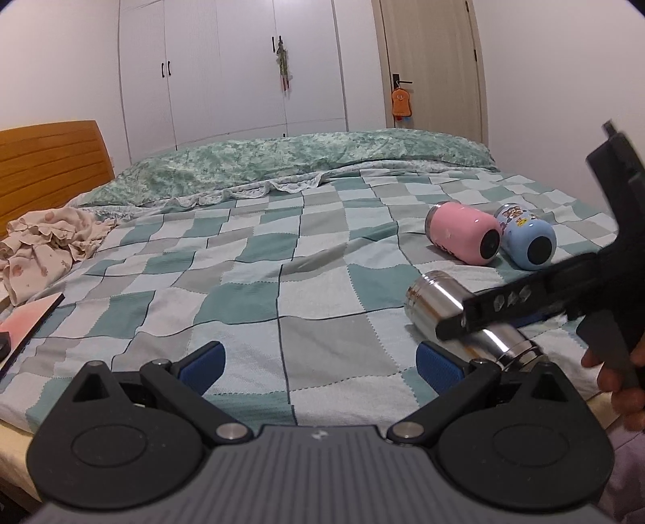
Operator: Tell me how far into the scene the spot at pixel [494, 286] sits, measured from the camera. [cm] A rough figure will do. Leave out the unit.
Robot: 35
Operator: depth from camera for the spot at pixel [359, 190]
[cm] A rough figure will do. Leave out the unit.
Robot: 86
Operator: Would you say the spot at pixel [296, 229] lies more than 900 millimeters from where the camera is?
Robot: No
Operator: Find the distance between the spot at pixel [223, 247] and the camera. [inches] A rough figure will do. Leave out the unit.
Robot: 22
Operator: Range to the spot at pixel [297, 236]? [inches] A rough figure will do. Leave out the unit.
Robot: 23
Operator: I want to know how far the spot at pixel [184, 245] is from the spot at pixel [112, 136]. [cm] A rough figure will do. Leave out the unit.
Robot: 192
